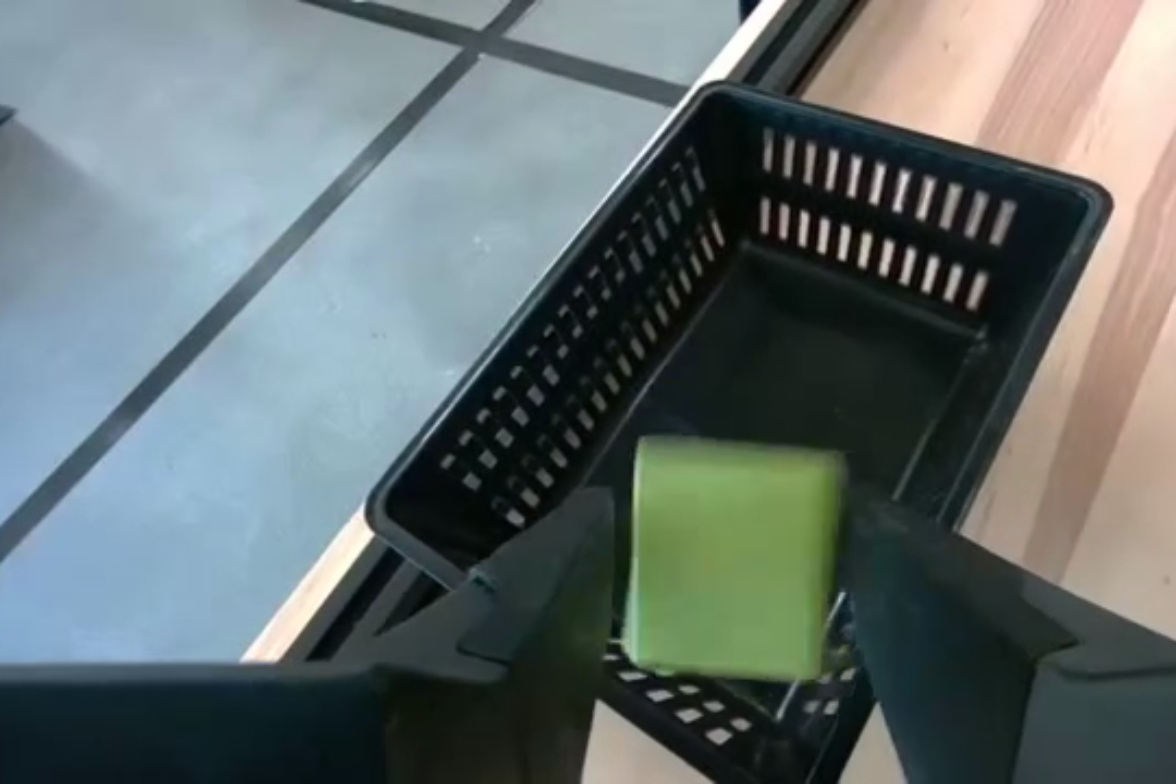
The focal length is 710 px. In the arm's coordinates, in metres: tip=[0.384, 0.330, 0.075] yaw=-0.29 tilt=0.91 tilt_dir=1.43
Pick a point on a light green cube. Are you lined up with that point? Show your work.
Light green cube: pixel (735, 554)
Going straight down, the gripper lands at: (734, 521)
Error right in the image ≈ 0.000 m
Error up in the image ≈ -0.008 m
Image right, in the arm's axes = (cos(yaw), sin(yaw)) = (cos(-0.29), sin(-0.29)) = (0.958, -0.286)
Image up, in the arm's axes = (-sin(yaw), cos(yaw)) = (0.286, 0.958)
Move = error right · image right + error up · image up = 0.000 · (0.958, -0.286) + (-0.008) · (0.286, 0.958) = (-0.002, -0.008) m
New position = tip + move = (0.384, 0.330) + (-0.002, -0.008) = (0.382, 0.322) m
Distance to move = √((-0.002)² + (-0.008)²) = 0.008 m
Lined up (within 0.02 m)? 0.008 < 0.02, so yes
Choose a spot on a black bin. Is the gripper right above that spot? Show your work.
Black bin: pixel (778, 414)
Going straight down, the gripper lands at: (734, 521)
Error right in the image ≈ 0.006 m
Error up in the image ≈ 0.063 m
Image right, in the arm's axes = (cos(yaw), sin(yaw)) = (cos(-0.29), sin(-0.29)) = (0.958, -0.286)
Image up, in the arm's axes = (-sin(yaw), cos(yaw)) = (0.286, 0.958)
Move = error right · image right + error up · image up = 0.006 · (0.958, -0.286) + 0.063 · (0.286, 0.958) = (0.024, 0.059) m
New position = tip + move = (0.384, 0.330) + (0.024, 0.059) = (0.408, 0.389) m
Distance to move = √(0.024² + 0.059²) = 0.064 m
Lined up (within 0.02 m)? 0.064 ≥ 0.02, so no
